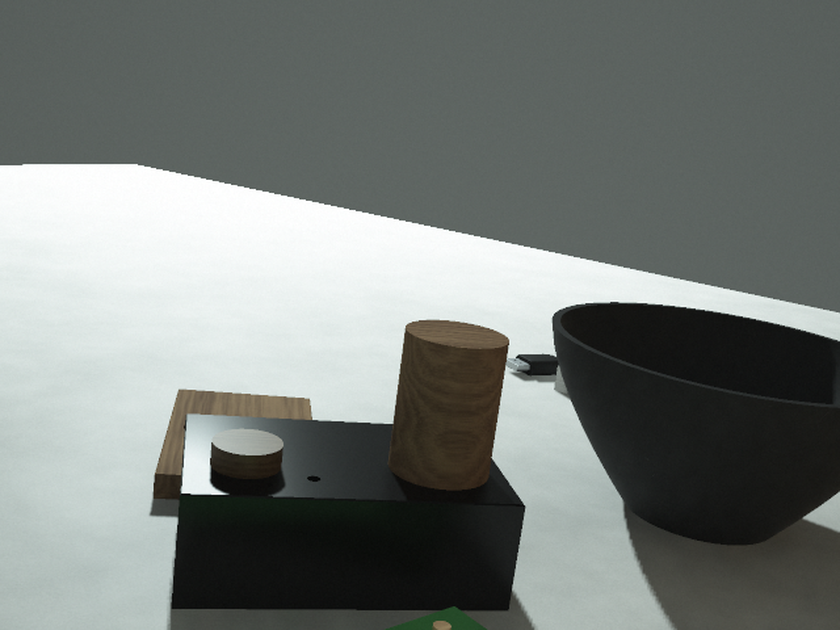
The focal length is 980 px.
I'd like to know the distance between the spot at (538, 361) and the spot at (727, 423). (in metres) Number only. 0.258
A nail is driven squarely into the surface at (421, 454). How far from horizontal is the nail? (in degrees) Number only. 0
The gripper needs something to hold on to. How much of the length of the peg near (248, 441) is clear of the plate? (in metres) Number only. 0.008
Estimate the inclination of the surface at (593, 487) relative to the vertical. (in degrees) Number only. 90
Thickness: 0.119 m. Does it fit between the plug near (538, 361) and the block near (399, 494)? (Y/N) Y.
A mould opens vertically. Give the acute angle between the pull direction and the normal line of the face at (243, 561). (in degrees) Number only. 90
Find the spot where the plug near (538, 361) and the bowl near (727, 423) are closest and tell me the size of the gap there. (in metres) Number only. 0.125
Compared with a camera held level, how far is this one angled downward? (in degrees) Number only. 13
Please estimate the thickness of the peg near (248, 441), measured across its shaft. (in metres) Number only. 0.023
